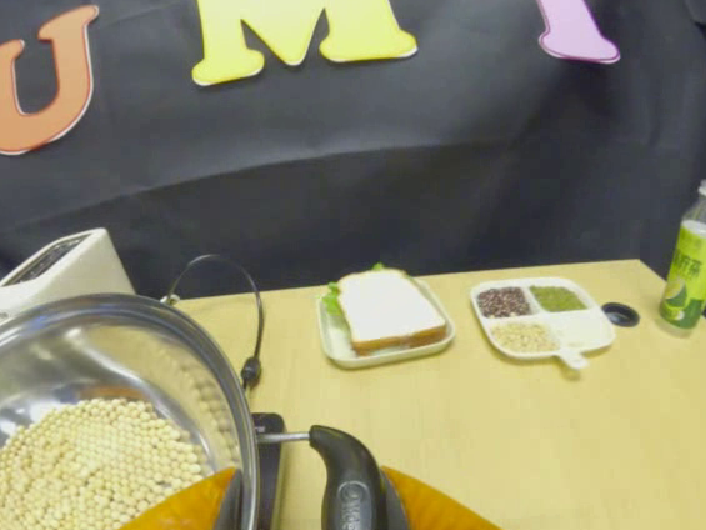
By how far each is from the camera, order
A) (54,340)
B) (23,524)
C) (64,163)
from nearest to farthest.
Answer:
(23,524), (54,340), (64,163)

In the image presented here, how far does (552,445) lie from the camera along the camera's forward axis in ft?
0.941

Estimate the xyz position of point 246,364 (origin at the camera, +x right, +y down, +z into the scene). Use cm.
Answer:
(-11.2, 11.9, 40.5)

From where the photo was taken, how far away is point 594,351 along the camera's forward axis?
0.390 meters

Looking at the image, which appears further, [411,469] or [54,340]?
[411,469]

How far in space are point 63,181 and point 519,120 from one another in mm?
801

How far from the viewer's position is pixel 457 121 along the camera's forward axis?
614mm

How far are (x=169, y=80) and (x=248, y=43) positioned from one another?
0.473 feet

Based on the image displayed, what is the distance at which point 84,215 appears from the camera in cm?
60.8

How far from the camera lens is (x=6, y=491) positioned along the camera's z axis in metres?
0.136

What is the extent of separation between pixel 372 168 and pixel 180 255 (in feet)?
1.227

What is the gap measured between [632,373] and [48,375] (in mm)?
532

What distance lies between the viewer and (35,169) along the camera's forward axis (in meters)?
0.546

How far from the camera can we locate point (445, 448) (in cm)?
30.4

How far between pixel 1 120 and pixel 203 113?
406 mm

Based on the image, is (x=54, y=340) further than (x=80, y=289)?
No

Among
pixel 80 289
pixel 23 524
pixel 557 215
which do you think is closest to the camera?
pixel 23 524

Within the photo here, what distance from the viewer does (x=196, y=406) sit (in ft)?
0.582

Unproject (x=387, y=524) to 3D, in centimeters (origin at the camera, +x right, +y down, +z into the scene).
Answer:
(1.3, 8.1, 9.1)

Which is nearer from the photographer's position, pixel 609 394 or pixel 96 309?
pixel 96 309

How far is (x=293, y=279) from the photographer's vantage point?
71.1 cm

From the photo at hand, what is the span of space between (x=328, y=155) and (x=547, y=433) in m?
0.532

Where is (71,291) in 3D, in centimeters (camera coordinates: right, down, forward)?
(-31.4, 2.4, 37.3)
